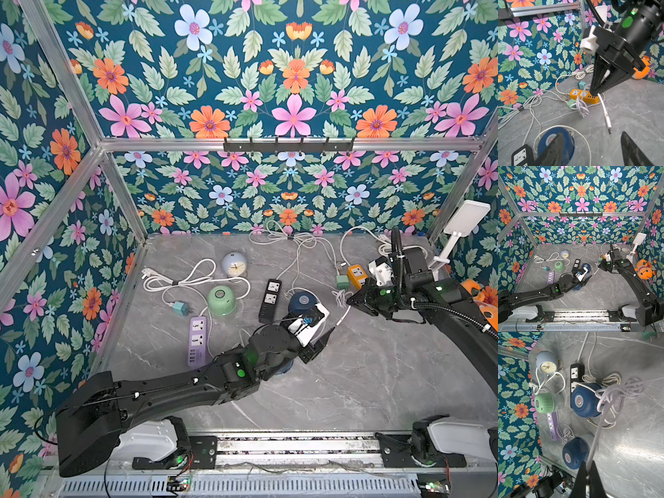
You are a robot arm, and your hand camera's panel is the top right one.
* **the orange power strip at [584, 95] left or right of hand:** left
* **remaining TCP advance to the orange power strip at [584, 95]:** 33.0 cm
